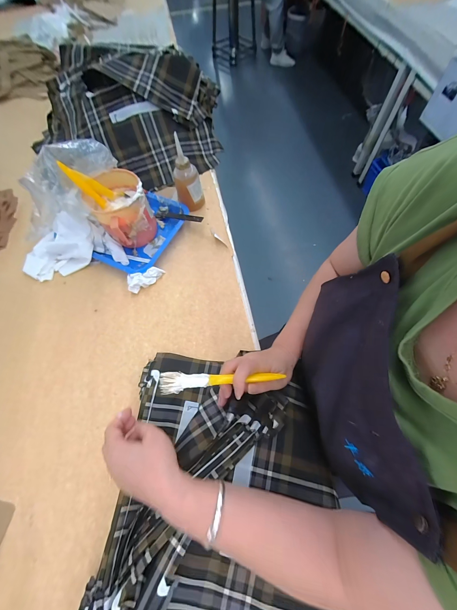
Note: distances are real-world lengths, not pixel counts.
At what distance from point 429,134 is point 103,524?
6.124 ft

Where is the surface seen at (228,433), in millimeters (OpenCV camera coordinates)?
(0, 199, 368)

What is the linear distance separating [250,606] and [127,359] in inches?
15.66

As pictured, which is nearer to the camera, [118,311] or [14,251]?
[118,311]

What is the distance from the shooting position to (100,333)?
50.9 centimetres

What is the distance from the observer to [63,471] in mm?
404

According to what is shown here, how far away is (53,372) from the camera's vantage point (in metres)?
0.479

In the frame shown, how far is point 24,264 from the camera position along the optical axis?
59.0cm

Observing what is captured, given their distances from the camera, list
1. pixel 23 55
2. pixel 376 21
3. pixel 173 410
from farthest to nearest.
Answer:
pixel 376 21 > pixel 23 55 > pixel 173 410

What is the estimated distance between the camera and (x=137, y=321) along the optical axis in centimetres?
51.9

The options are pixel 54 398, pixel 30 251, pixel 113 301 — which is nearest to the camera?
pixel 54 398

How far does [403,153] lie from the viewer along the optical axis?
125.9 centimetres

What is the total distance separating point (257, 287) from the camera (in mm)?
2359

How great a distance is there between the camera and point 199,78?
2.171ft

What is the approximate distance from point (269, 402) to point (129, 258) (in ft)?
1.465

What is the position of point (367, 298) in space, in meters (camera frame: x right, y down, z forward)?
(0.145, -0.006, 0.247)

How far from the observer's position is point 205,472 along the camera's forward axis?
336 millimetres

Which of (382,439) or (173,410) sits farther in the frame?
(173,410)

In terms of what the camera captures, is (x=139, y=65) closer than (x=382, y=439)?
No

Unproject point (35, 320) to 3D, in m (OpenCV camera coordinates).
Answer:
(-0.412, 0.035, 0.529)

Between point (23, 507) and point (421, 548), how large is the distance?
537mm

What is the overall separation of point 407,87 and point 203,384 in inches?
63.54

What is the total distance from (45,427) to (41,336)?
180mm
